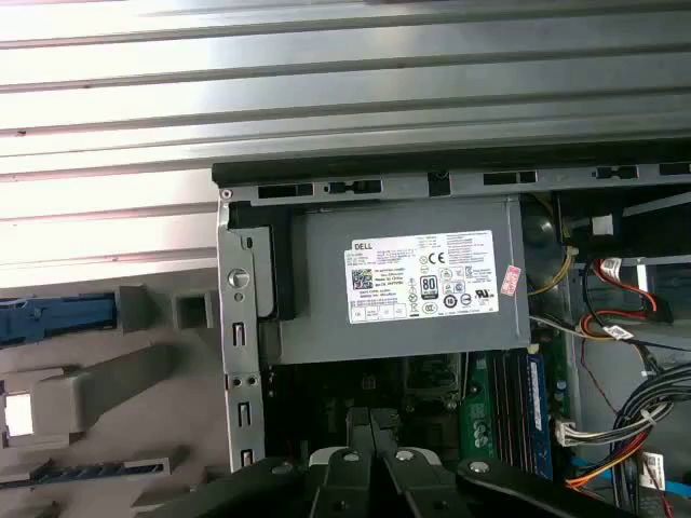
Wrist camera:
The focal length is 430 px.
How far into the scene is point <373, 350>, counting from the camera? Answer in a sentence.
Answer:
The distance between the lens and point <373, 350> is 21.9 centimeters.
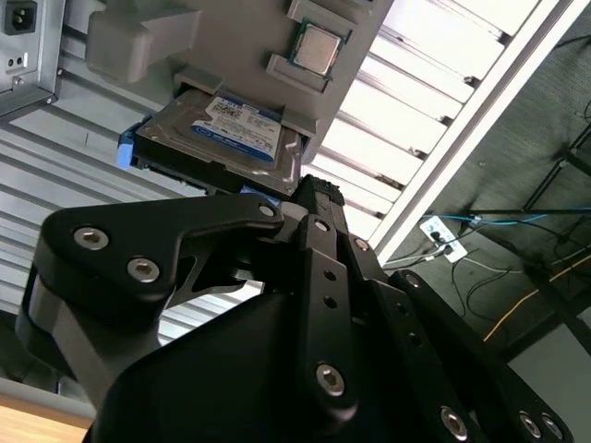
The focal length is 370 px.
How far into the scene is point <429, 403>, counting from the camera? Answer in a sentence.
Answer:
The distance between the lens and point <429, 403> is 6.7 centimeters.
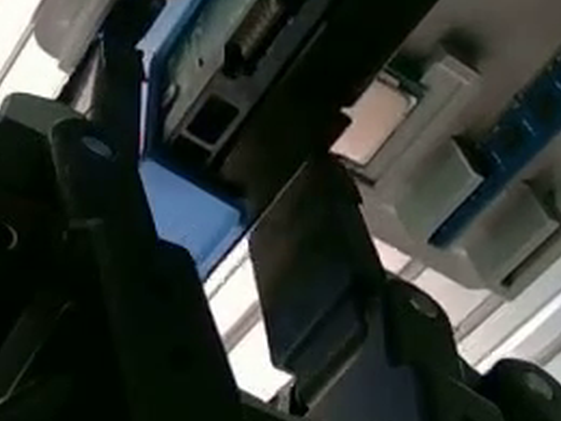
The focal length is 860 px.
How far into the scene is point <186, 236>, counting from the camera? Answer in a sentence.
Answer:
The distance between the lens and point <186, 236> is 14.4 centimeters.
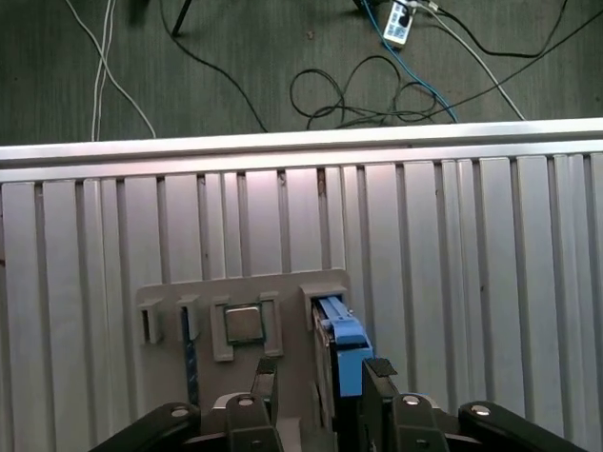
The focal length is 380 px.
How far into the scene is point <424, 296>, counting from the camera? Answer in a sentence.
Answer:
The distance between the lens and point <424, 296> is 38.4 centimeters.
